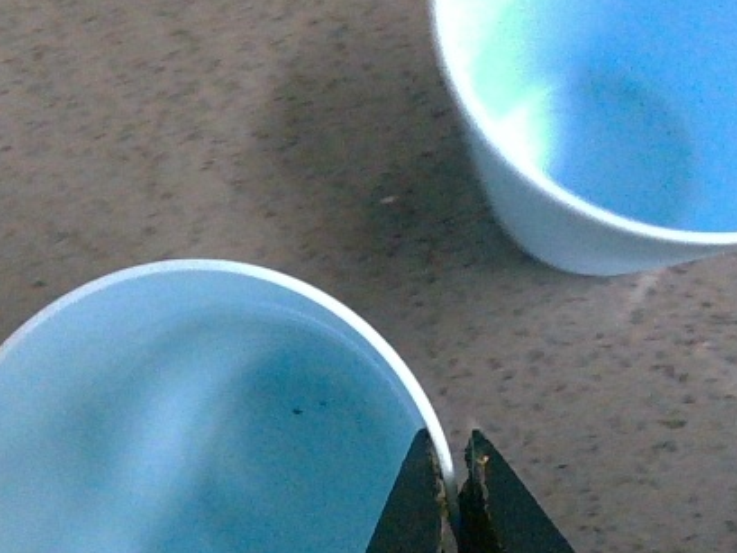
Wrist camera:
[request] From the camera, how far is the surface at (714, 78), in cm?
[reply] Estimated at 16.3cm.
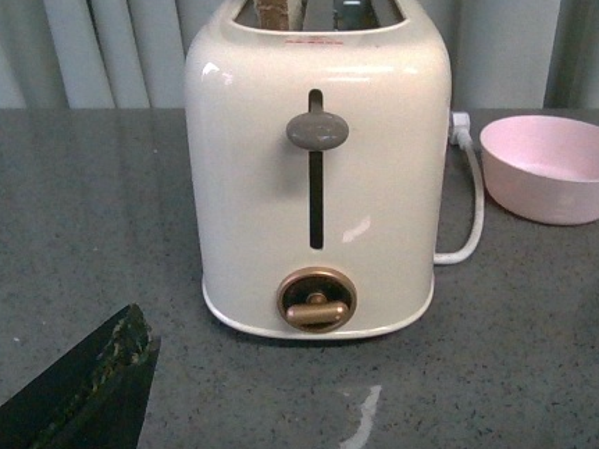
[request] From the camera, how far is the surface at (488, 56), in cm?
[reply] Estimated at 57.6cm.
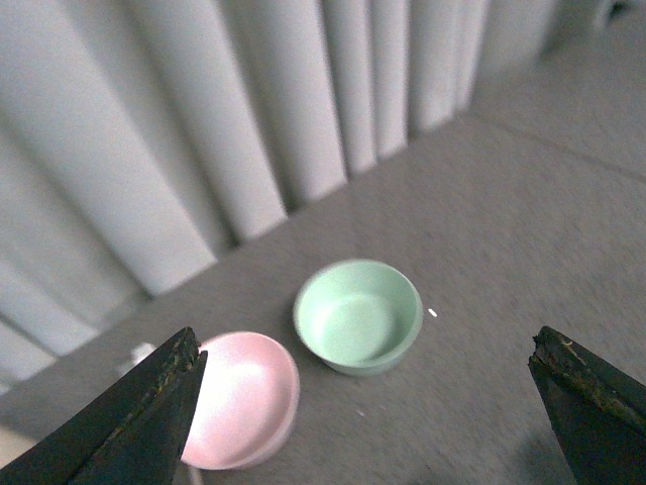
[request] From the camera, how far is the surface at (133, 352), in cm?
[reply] Estimated at 45.5cm.
